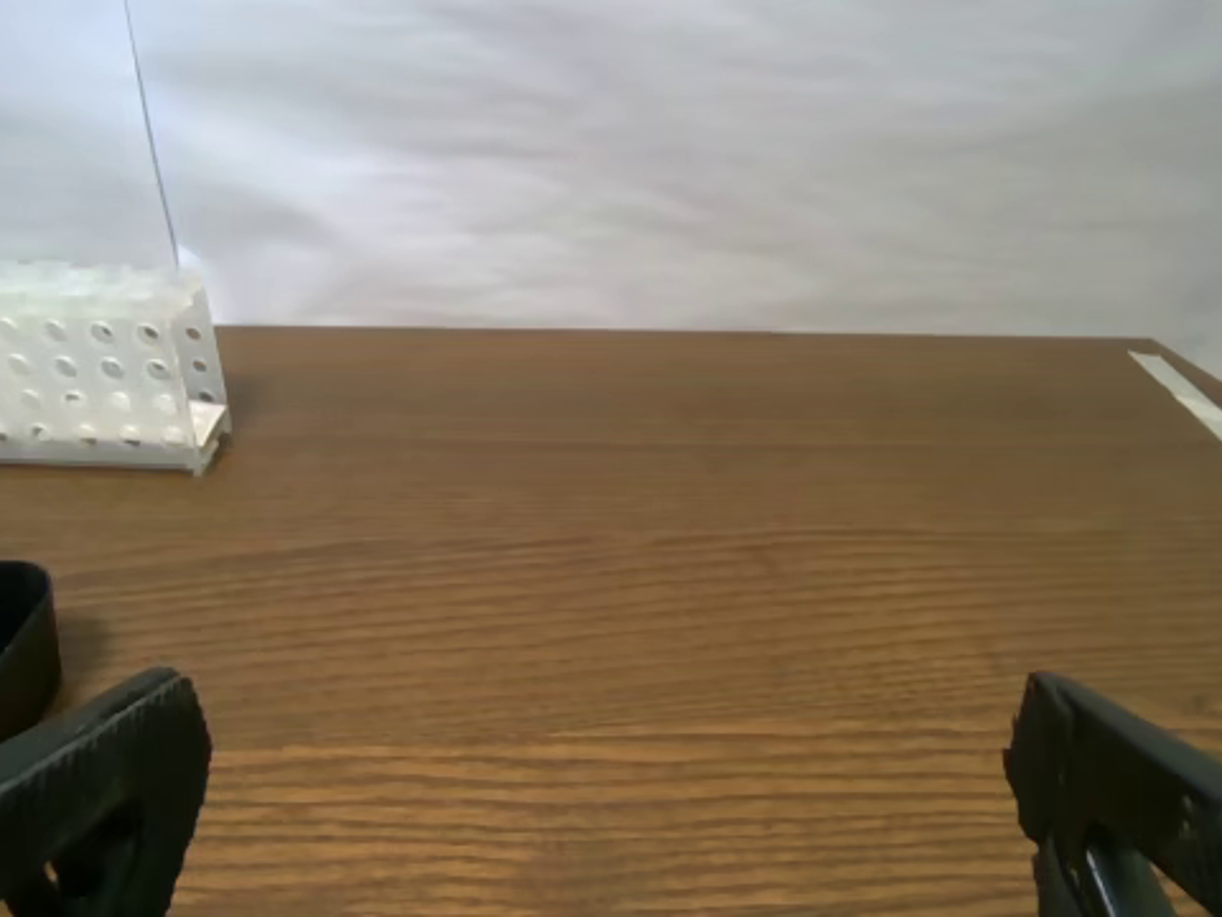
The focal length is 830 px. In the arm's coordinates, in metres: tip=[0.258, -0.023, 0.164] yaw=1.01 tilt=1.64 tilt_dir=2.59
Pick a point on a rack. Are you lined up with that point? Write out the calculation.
Rack: pixel (11, 362)
Where the gripper would land if it went straight down: below the picture
Offset right in the picture ≈ -0.311 m
Offset up in the picture ≈ 0.288 m
Picture right, in the arm's axes = (cos(yaw), sin(yaw)) = (cos(1.01), sin(1.01)) = (0.532, 0.847)
Picture up, in the arm's axes = (-sin(yaw), cos(yaw)) = (-0.847, 0.532)
Move = offset right * picture right + offset up * picture up = -0.311 * (0.532, 0.847) + 0.288 * (-0.847, 0.532) = (-0.409, -0.110) m
Target = tip + move = (0.258, -0.023) + (-0.409, -0.110) = (-0.151, -0.133) m
Length of the move = sqrt((-0.409)^2 + (-0.110)^2) = 0.424 m
Lined up (within 0.02 m)? 0.424 >= 0.02, so no
